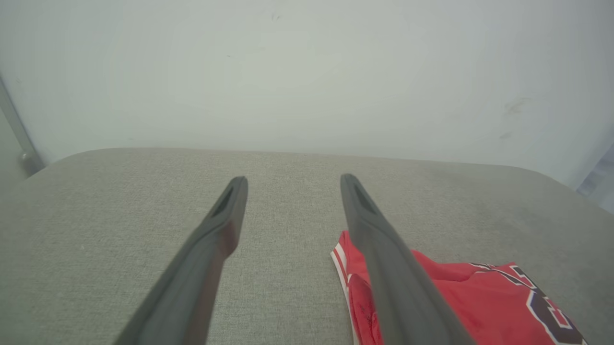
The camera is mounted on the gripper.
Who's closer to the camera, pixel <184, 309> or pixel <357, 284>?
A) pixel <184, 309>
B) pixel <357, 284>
A) pixel <184, 309>
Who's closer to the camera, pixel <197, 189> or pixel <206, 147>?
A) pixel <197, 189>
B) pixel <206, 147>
A) pixel <197, 189>
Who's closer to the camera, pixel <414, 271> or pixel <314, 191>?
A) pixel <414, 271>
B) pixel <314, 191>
A) pixel <414, 271>
